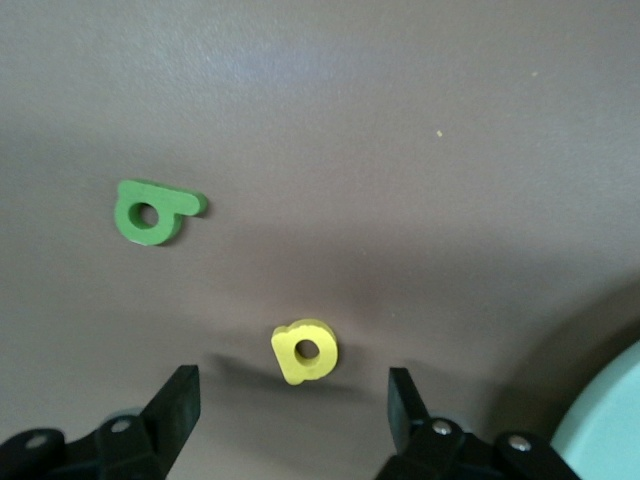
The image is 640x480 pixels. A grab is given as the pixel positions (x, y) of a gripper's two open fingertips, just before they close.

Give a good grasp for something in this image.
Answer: [[92, 187], [231, 238]]

